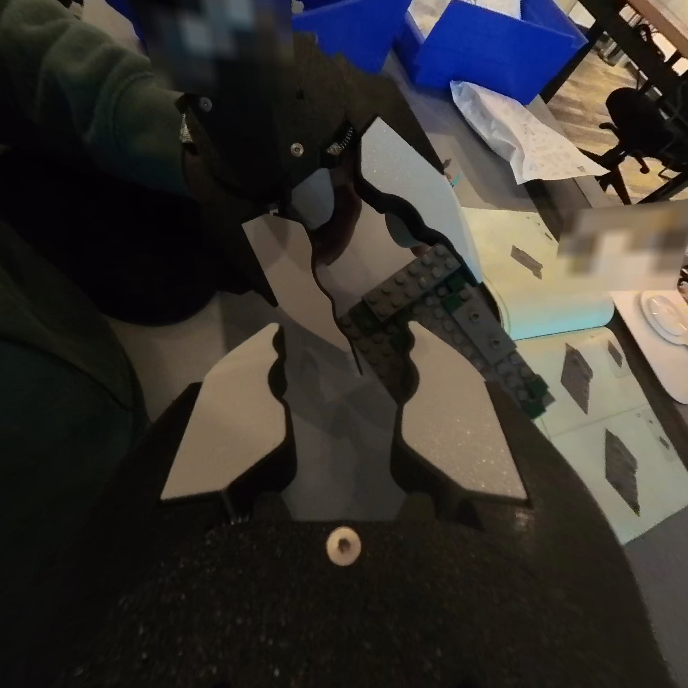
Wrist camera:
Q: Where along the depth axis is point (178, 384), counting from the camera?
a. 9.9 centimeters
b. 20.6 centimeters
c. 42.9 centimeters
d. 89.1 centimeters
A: b
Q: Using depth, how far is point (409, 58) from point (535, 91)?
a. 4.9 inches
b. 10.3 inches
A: b
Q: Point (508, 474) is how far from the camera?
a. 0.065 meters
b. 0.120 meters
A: a
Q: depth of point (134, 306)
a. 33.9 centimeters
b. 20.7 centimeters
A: b
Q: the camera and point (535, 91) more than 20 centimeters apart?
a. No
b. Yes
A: b
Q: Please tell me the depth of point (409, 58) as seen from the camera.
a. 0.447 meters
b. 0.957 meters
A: a
